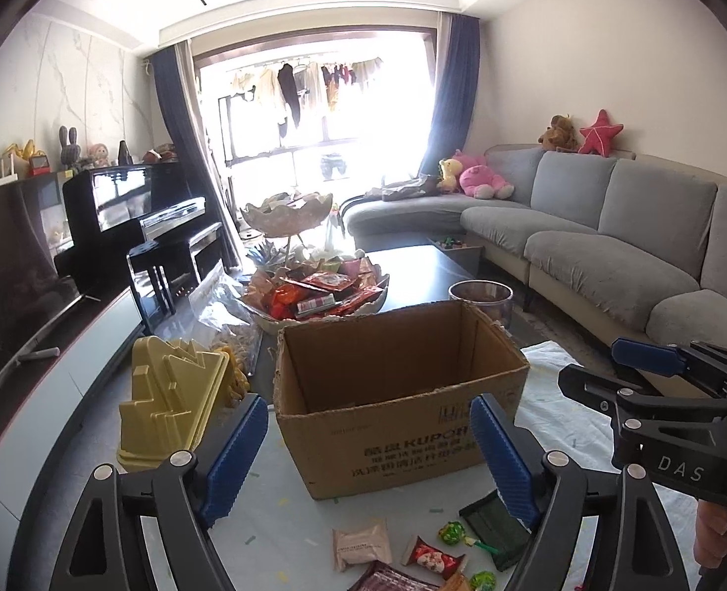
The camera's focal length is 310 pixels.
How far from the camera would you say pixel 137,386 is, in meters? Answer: 0.251 meters
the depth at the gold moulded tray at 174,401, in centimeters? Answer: 27.1 centimeters
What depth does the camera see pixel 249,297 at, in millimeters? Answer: 537 millimeters
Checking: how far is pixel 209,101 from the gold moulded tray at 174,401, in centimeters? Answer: 419.9 centimeters
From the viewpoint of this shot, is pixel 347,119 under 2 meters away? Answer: no
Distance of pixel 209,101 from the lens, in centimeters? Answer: 298.7 centimeters
